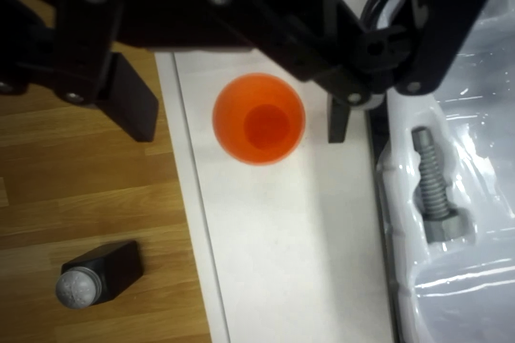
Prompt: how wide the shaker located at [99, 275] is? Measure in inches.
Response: 1.7

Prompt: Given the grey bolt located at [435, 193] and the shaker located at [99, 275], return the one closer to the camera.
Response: grey bolt

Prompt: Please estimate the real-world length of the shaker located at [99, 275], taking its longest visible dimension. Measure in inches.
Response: 2.7

